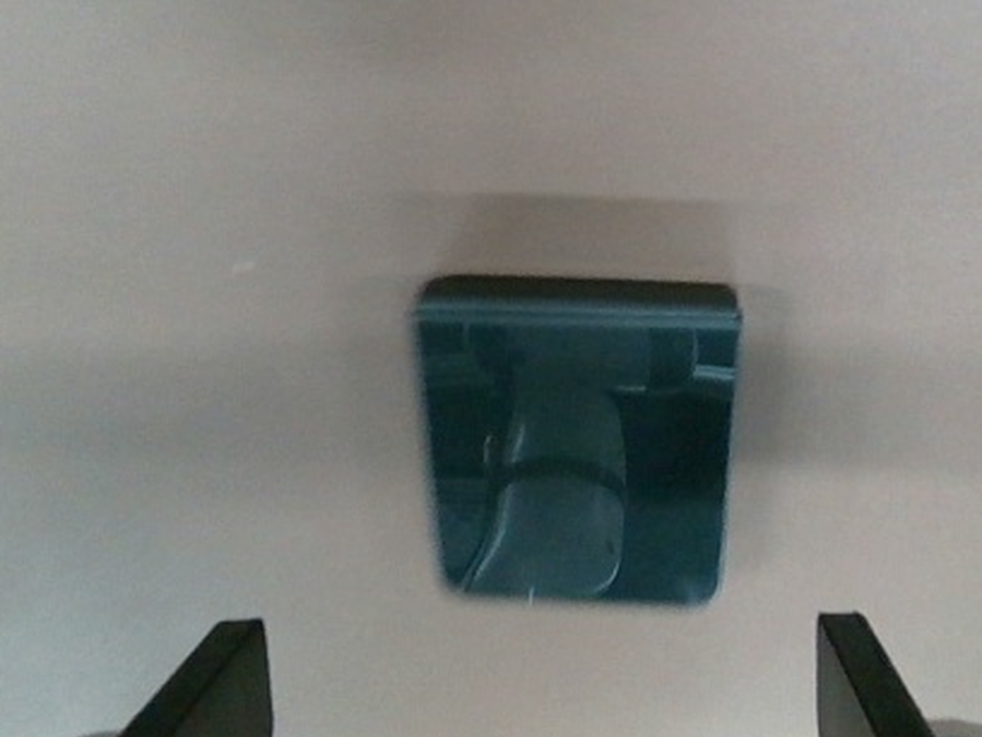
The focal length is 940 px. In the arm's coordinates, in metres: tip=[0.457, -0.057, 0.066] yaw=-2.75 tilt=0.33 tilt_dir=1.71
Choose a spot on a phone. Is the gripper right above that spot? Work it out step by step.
Phone: at (576, 434)
Spot straight below the gripper: (577, 436)
Offset right in the picture ≈ 0.000 m
Offset up in the picture ≈ 0.000 m
Picture right, in the arm's axes = (cos(yaw), sin(yaw)) = (cos(-2.75), sin(-2.75)) = (-0.924, -0.382)
Picture up, in the arm's axes = (-sin(yaw), cos(yaw)) = (0.382, -0.924)
Move = offset right × picture right + offset up × picture up = 0.000 × (-0.924, -0.382) + 0.000 × (0.382, -0.924) = (0.000, 0.000) m
Target = tip + move = (0.457, -0.057) + (0.000, 0.000) = (0.457, -0.057) m
Distance to move = √(0.000² + 0.000²) = 0.000 m
Lined up (within 0.02 m)? 0.000 < 0.02, so yes
